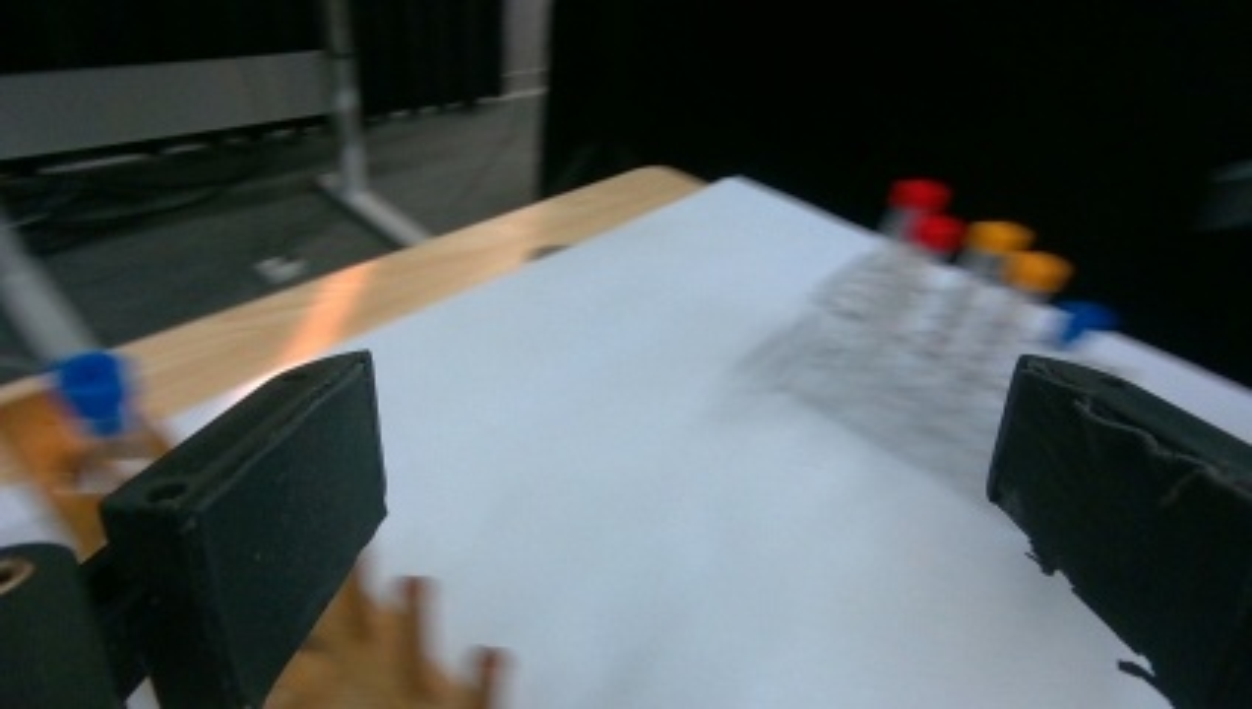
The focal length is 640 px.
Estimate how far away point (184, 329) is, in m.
0.390
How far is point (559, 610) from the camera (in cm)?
26.2
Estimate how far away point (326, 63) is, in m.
1.543
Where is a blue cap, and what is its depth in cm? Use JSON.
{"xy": [93, 385], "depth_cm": 16.1}
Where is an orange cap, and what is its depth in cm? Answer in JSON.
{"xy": [1037, 270], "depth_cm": 31.2}
